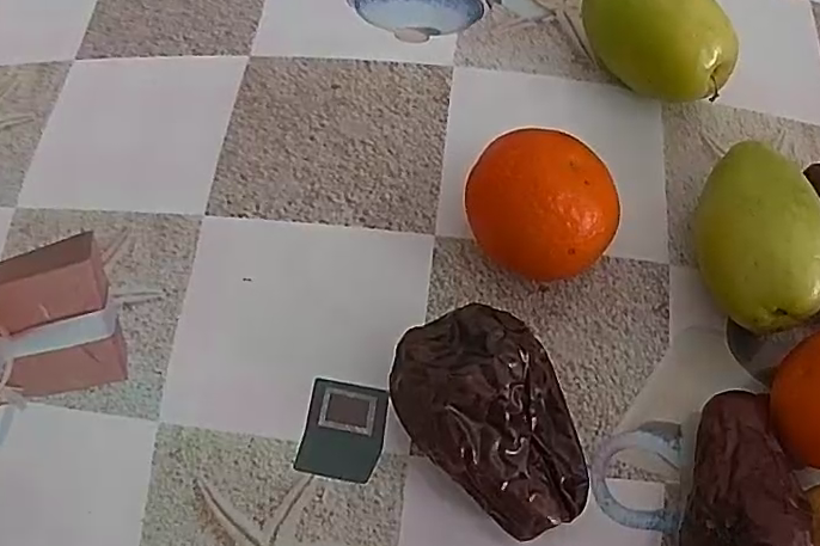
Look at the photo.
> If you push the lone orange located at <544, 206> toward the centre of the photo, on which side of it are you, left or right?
right
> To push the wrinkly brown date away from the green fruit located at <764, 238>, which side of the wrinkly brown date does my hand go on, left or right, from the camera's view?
right
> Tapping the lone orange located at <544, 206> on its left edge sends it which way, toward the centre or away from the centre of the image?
away from the centre
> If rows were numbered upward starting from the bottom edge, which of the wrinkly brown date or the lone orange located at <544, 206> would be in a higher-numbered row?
the lone orange
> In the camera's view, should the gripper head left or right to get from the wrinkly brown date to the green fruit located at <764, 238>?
right
